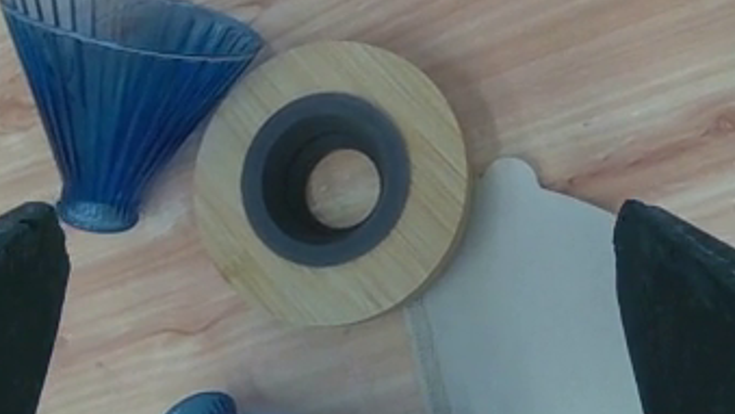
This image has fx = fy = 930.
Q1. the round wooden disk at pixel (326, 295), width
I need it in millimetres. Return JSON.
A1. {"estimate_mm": 98}

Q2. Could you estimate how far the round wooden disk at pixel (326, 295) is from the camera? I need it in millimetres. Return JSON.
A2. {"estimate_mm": 312}

